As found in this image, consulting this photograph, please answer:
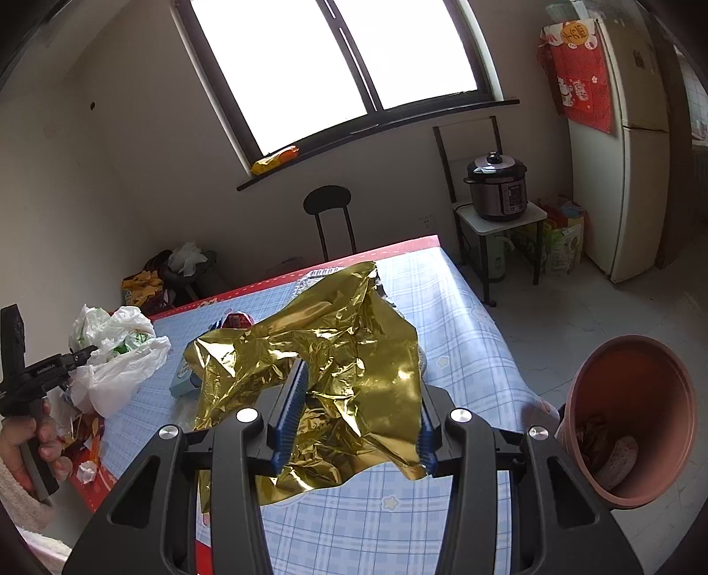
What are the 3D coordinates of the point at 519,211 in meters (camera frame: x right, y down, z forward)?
(0.725, -0.360, 0.986)

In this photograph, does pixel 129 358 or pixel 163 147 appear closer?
pixel 129 358

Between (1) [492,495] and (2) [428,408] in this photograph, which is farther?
(2) [428,408]

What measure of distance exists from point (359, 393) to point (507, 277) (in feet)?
5.046

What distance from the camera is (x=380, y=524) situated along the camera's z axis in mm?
210

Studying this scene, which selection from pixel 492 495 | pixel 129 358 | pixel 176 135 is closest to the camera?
pixel 492 495

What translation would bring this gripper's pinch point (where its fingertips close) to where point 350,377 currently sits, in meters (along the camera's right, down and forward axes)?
(-0.002, -0.003, -0.022)

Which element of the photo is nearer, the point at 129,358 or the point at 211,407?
the point at 211,407

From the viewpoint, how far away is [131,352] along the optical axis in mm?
229

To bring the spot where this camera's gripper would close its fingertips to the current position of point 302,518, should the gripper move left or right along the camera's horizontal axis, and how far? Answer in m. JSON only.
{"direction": "left", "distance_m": 0.060}

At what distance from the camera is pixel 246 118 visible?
1.166 m

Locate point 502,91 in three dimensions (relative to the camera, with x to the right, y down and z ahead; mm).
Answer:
(784, -1057, 959)

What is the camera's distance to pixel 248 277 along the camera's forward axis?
1.612 m

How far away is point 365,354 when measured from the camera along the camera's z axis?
0.112 metres

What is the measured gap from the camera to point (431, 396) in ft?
0.284

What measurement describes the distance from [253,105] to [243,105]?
0.056 m

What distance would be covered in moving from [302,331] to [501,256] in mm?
1427

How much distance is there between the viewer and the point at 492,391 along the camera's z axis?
25.2cm

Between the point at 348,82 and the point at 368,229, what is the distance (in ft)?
2.745

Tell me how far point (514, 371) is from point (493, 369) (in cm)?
2.8

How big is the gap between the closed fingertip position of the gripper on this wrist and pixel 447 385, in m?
0.224

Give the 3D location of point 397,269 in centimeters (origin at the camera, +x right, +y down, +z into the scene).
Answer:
(9.0, -5.1, 54.4)

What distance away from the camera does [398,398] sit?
0.089m

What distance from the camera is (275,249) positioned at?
1506mm

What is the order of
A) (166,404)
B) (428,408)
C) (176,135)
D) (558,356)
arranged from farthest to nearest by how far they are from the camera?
(176,135), (558,356), (166,404), (428,408)

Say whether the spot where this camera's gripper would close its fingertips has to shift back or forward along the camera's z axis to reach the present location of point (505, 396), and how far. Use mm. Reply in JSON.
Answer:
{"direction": "forward", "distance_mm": 110}

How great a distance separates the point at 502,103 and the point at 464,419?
1.569 m
